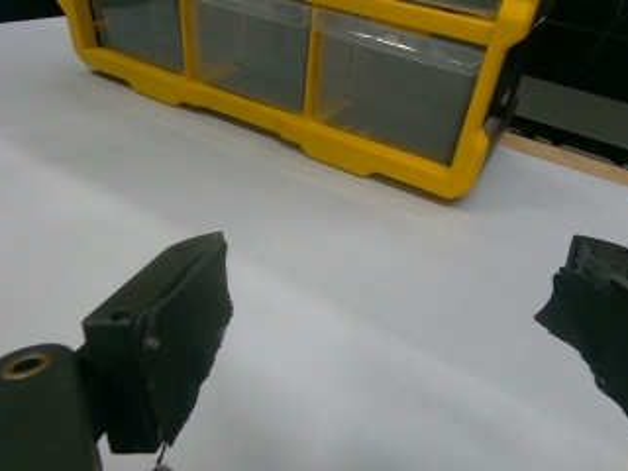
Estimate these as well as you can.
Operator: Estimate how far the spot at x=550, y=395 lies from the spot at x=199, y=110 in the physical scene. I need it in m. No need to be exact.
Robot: 0.35 m.
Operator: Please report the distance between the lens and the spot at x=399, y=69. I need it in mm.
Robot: 276 mm.
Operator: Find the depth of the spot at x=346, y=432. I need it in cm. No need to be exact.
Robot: 16 cm.
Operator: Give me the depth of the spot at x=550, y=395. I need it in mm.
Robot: 181 mm.
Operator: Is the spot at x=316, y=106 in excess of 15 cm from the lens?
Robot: Yes.
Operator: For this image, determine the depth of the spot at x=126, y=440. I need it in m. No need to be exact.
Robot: 0.07 m.
